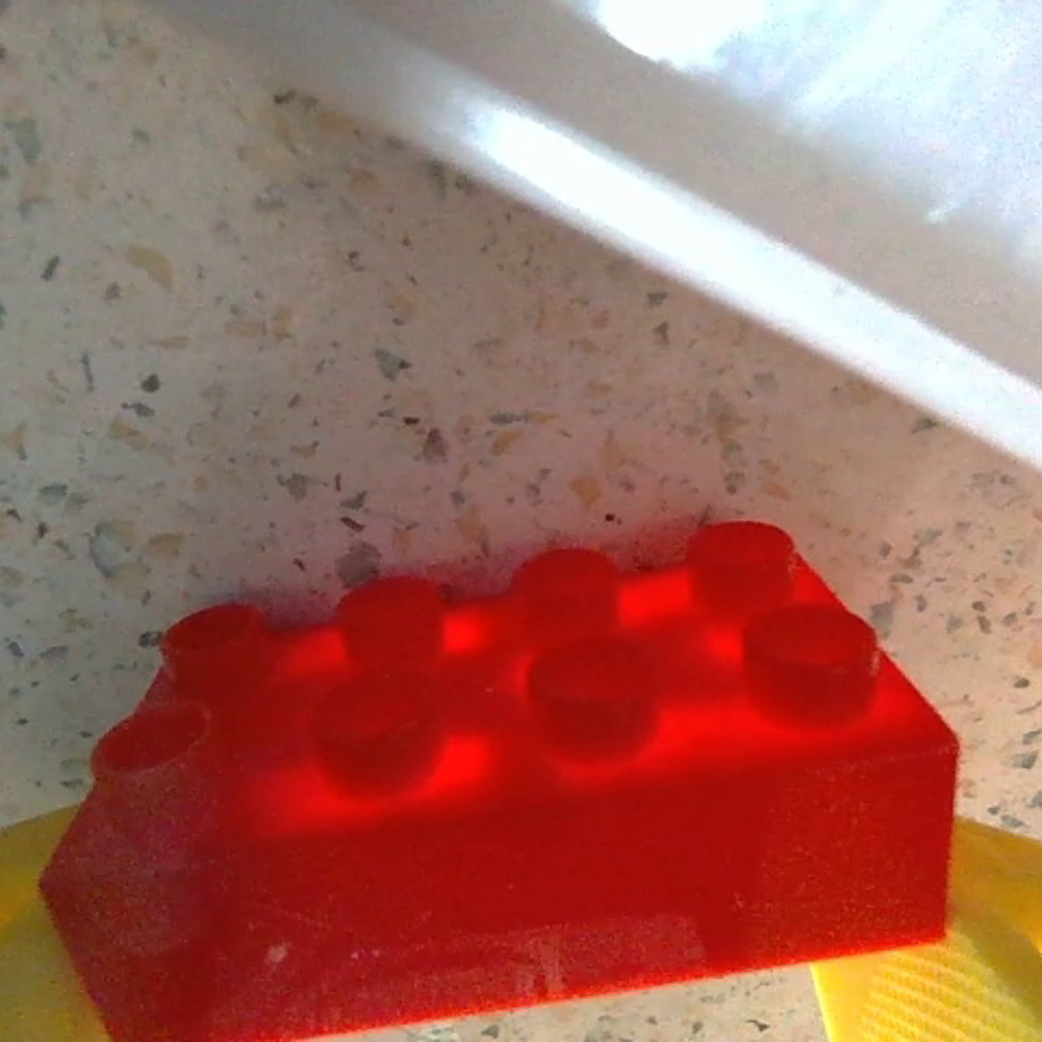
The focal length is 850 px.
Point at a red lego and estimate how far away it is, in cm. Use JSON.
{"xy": [526, 826], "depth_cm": 5.5}
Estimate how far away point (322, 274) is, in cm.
7.2
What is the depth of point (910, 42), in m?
0.067
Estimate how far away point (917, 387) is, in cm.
7.9
